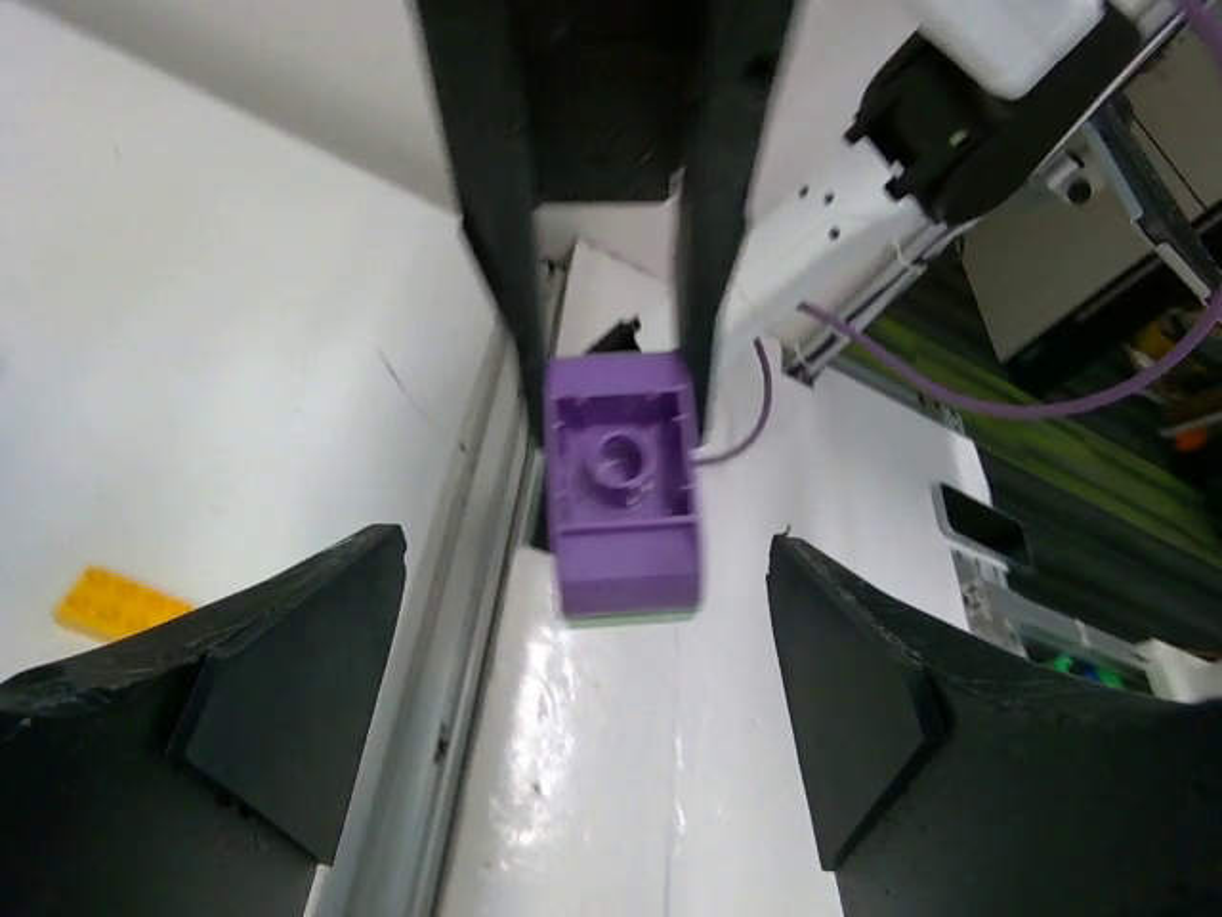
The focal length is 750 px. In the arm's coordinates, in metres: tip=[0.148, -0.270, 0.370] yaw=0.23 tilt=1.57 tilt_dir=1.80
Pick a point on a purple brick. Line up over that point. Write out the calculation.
Purple brick: pixel (617, 409)
Spot straight below the gripper: (557, 576)
Offset right in the picture ≈ 0.006 m
Offset up in the picture ≈ 0.036 m
Picture right, in the arm's axes = (cos(yaw), sin(yaw)) = (cos(0.23), sin(0.23)) = (0.974, 0.228)
Picture up, in the arm's axes = (-sin(yaw), cos(yaw)) = (-0.228, 0.974)
Move = offset right × picture right + offset up × picture up = 0.006 × (0.974, 0.228) + 0.036 × (-0.228, 0.974) = (-0.002, 0.036) m
Goal = tip + move = (0.148, -0.270) + (-0.002, 0.036) = (0.146, -0.234) m
Distance to move = √((-0.002)² + 0.036²) = 0.036 m
Already lined up (within 0.02 m)? 0.036 ≥ 0.02, so no
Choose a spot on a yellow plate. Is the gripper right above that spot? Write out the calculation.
Yellow plate: pixel (107, 606)
Spot straight below the gripper: (557, 576)
Offset right in the picture ≈ -0.137 m
Offset up in the picture ≈ 0.114 m, after correcting for the viewing angle (in raw pixels, the point is below the landing spot)
Picture right, in the arm's axes = (cos(yaw), sin(yaw)) = (cos(0.23), sin(0.23)) = (0.974, 0.228)
Picture up, in the arm's axes = (-sin(yaw), cos(yaw)) = (-0.228, 0.974)
Move = offset right × picture right + offset up × picture up = -0.137 × (0.974, 0.228) + 0.114 × (-0.228, 0.974) = (-0.159, 0.080) m
Goal = tip + move = (0.148, -0.270) + (-0.159, 0.080) = (-0.011, -0.190) m
Distance to move = √((-0.159)² + 0.080²) = 0.178 m
Lined up (within 0.02 m)? 0.178 ≥ 0.02, so no
